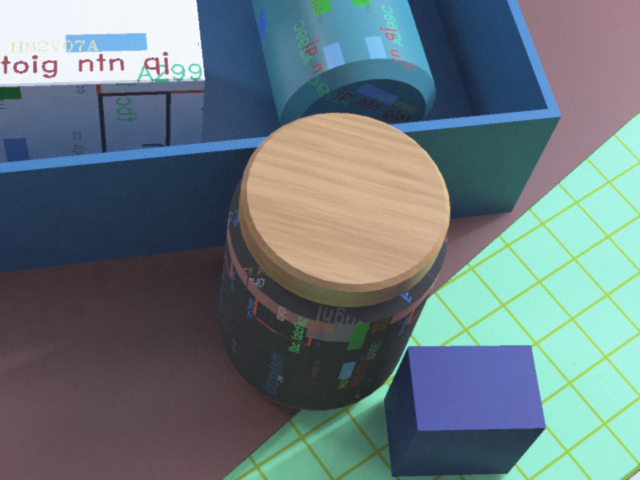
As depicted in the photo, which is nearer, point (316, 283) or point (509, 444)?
point (316, 283)

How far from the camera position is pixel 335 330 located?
1.258 ft

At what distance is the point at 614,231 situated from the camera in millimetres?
522

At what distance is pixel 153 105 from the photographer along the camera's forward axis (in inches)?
17.53

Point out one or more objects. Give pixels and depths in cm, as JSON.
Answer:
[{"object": "block", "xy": [462, 410], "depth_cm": 40.8}]

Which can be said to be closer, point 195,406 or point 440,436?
point 440,436

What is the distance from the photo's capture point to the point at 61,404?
442mm

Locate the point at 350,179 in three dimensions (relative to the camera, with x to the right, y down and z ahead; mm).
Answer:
(11, -21, 386)

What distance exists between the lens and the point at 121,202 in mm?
440

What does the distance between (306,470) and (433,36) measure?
238mm

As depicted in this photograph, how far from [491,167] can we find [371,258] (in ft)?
0.414

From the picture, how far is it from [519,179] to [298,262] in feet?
0.530

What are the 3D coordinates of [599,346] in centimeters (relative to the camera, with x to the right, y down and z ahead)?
(12.4, 4.7, 49.0)

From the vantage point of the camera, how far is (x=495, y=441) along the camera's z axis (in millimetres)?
418

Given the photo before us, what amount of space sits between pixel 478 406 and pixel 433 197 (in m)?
0.083

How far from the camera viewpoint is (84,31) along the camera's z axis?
0.440 meters

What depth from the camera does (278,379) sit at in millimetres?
429
